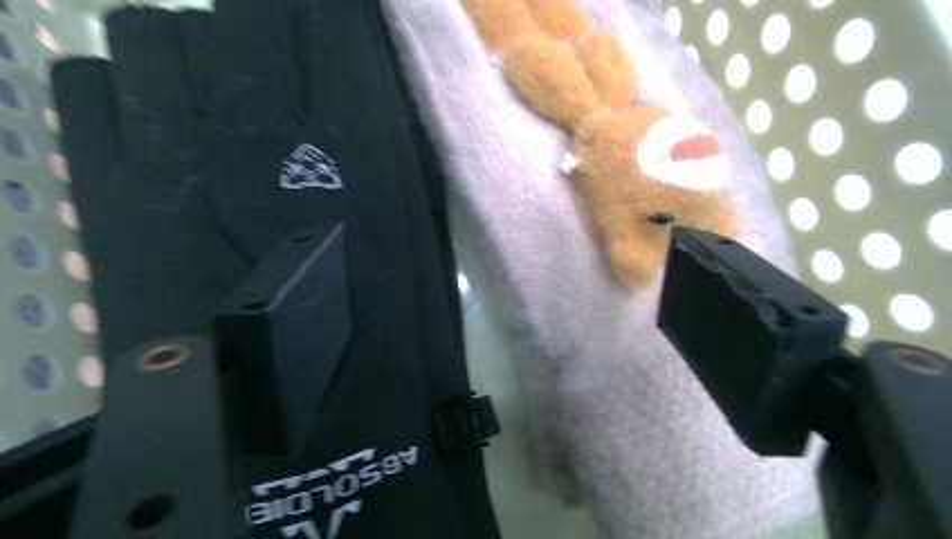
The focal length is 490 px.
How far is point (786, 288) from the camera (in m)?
0.074
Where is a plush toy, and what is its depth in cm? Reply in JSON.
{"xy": [533, 95], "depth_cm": 12.7}
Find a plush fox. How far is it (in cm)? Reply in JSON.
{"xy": [645, 162], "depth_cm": 11.0}
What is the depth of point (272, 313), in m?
0.072
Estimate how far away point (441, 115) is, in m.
0.135
